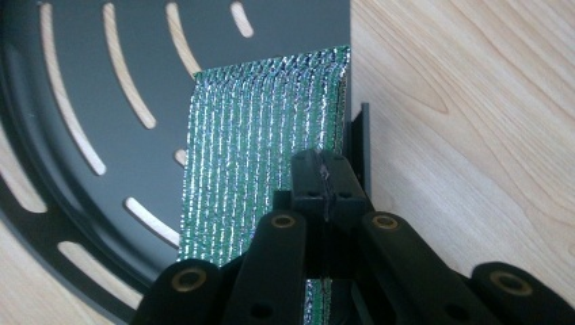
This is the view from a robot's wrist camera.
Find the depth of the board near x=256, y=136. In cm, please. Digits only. 14.6
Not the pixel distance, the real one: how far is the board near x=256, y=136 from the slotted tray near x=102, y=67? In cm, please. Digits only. 11.5
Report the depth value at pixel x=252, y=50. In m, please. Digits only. 0.179
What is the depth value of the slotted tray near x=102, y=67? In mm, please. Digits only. 181
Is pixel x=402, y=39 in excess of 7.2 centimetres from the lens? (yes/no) Yes
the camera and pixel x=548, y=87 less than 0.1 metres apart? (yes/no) No
